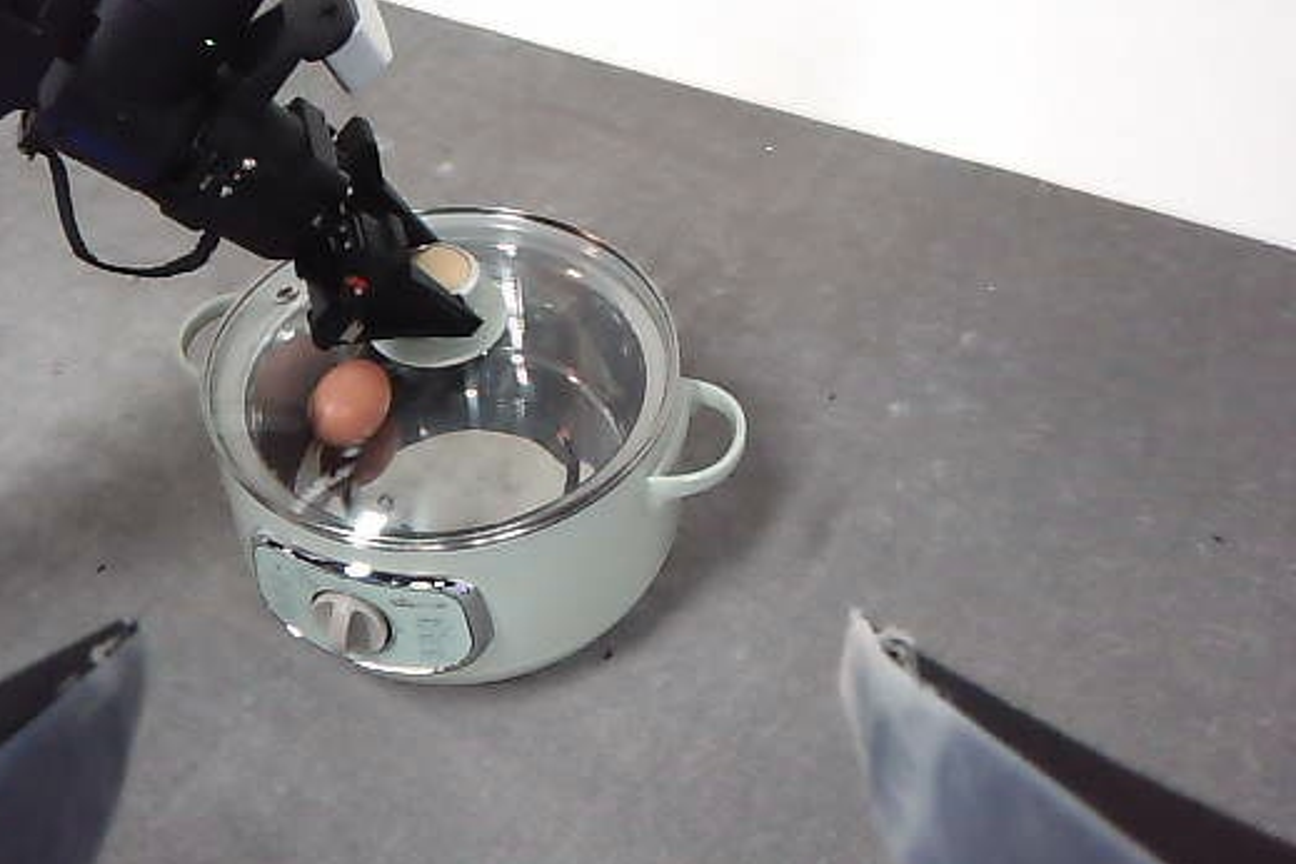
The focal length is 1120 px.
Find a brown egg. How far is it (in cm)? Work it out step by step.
Location: (350, 400)
Endpoints: (349, 360), (349, 445)
Size in pixels = 445 − 360 = 85 px
Actual size ≈ 4.7 cm
Distance = focal length × actual size / size in pixels = 1120 × 4.7 / 85 = 61.9 cm
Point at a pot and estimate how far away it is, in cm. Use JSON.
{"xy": [465, 548], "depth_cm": 48.8}
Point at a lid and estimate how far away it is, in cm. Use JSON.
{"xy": [500, 443], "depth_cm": 65.9}
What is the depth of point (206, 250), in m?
0.530
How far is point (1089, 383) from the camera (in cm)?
70.3
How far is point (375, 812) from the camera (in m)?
0.548
